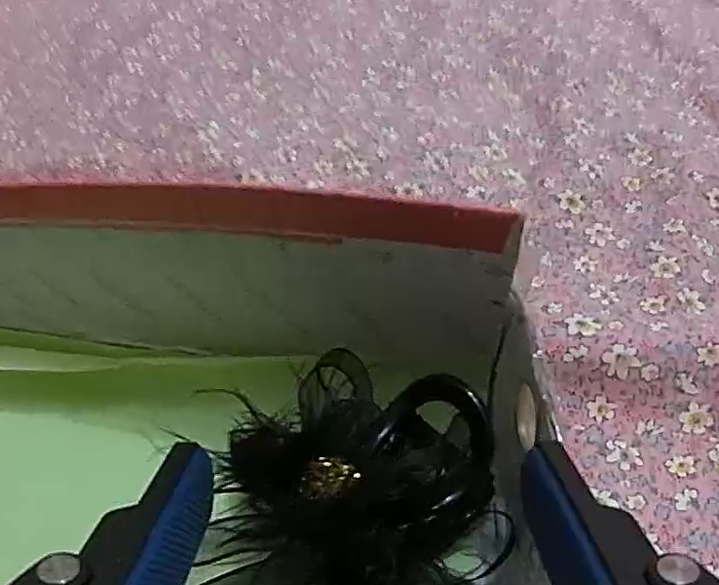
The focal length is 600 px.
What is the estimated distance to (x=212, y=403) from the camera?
0.17 m

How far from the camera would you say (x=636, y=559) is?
75 millimetres

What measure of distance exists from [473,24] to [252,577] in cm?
32.2

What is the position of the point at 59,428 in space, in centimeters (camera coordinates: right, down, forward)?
(-10.2, 4.6, 18.2)

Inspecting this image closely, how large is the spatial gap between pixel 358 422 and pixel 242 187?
0.197ft

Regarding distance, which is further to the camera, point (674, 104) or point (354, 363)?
point (674, 104)

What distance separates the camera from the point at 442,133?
0.887 ft

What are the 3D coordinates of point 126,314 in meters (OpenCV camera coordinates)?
(-0.071, 0.007, 0.173)

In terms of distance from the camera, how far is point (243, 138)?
0.917ft

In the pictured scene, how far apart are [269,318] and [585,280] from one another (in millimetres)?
115

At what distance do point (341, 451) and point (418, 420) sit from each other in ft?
0.07

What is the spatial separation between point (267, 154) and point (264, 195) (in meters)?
0.14

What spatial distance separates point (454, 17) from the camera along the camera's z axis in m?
0.34

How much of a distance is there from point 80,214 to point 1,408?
93mm

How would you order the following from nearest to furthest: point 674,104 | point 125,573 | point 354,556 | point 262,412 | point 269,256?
point 125,573 < point 354,556 < point 269,256 < point 262,412 < point 674,104

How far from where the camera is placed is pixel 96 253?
156mm

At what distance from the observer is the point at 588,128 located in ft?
0.85

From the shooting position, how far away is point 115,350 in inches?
7.18

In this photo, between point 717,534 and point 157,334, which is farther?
point 157,334

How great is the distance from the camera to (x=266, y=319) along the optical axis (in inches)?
6.33

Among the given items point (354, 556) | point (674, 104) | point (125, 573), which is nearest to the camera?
point (125, 573)

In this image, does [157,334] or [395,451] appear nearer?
[395,451]

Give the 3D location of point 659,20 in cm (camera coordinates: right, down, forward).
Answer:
(19.1, -17.4, 32.1)
